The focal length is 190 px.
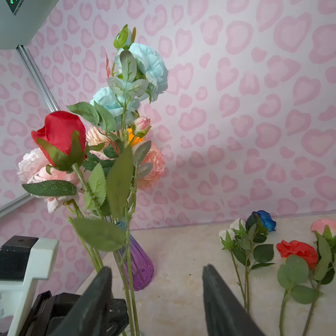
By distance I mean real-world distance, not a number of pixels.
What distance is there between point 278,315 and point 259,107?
46.6 cm

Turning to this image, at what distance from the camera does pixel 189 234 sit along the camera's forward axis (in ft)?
2.390

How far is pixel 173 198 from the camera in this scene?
0.804 metres

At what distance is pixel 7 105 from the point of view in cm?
72.4

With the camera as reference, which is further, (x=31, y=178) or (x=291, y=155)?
(x=291, y=155)

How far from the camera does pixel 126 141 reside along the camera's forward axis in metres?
0.262

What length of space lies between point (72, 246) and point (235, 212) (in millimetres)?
707

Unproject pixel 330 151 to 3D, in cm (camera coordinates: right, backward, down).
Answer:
(42.4, -52.5, -3.9)

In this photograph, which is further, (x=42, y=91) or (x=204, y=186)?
(x=42, y=91)

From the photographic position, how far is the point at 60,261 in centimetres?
76.2

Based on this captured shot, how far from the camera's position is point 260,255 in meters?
0.500

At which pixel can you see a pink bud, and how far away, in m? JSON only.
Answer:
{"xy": [328, 228], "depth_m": 0.458}

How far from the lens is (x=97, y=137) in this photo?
12.76 inches

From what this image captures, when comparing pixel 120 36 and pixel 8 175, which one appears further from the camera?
pixel 8 175

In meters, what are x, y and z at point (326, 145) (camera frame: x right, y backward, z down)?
(0.412, -0.524, -0.056)

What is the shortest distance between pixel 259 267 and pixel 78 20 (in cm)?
95.3

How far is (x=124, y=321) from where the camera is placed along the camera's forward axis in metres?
0.203

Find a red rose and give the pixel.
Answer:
(60, 136)

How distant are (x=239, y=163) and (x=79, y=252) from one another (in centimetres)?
77.0
